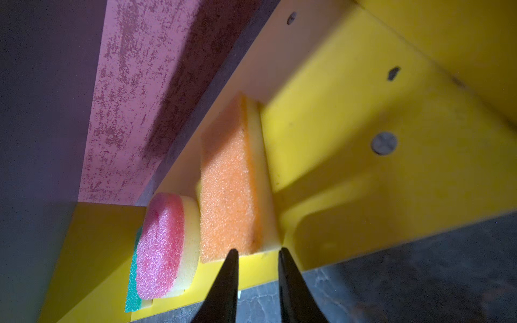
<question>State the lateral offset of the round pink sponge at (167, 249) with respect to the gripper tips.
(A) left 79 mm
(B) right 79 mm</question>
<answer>A</answer>
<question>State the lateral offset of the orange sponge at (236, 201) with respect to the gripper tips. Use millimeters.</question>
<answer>left 11 mm</answer>
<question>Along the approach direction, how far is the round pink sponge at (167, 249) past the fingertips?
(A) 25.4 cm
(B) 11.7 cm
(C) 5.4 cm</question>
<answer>C</answer>
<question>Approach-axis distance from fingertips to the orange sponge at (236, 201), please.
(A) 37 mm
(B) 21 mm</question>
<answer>A</answer>
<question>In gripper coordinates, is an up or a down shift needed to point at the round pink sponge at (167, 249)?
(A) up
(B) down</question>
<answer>B</answer>
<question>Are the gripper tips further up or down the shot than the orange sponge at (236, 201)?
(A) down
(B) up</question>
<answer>A</answer>
